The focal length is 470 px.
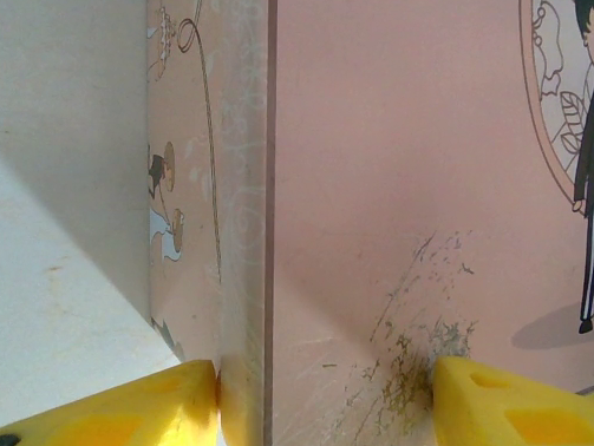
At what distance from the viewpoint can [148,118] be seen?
0.135 metres

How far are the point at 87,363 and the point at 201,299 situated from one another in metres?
0.064

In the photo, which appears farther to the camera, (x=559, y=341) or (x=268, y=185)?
(x=559, y=341)

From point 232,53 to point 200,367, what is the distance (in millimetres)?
56

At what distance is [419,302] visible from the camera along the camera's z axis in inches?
3.37

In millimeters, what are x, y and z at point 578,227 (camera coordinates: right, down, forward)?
(67, 1, 108)

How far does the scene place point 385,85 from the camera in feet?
0.250

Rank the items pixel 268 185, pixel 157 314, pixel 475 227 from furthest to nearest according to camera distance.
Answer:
pixel 157 314, pixel 475 227, pixel 268 185

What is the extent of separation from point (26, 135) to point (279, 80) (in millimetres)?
88

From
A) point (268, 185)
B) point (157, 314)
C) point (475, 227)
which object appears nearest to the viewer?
point (268, 185)

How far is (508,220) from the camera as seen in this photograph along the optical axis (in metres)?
0.095

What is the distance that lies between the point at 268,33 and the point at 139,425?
6.0 centimetres

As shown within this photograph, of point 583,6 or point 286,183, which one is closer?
point 286,183

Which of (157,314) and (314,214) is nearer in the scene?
(314,214)

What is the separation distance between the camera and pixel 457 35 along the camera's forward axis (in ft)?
0.270

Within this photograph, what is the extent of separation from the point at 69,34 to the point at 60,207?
0.153ft

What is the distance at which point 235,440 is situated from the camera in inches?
3.15

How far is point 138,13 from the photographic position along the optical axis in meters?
0.133

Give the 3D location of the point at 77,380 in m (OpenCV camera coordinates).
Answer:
(-0.063, 0.045, 0.136)

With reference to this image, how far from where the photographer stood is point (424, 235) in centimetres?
8.4

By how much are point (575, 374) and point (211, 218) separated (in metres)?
0.098

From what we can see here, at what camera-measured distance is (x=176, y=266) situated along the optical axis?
0.112m

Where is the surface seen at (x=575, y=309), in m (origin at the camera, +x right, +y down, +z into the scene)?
(0.068, 0.021, 0.111)
